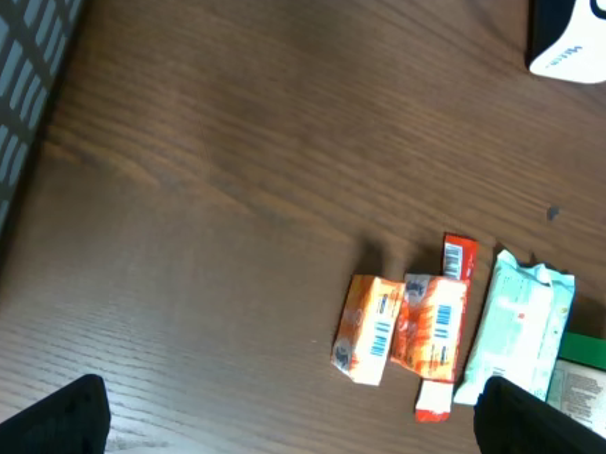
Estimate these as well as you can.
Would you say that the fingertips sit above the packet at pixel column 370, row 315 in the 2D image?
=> no
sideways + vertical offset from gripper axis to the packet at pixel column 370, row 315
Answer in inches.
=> right by 2.3 in and down by 4.4 in
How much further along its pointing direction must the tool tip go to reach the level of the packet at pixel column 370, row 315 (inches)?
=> ~7.4 in
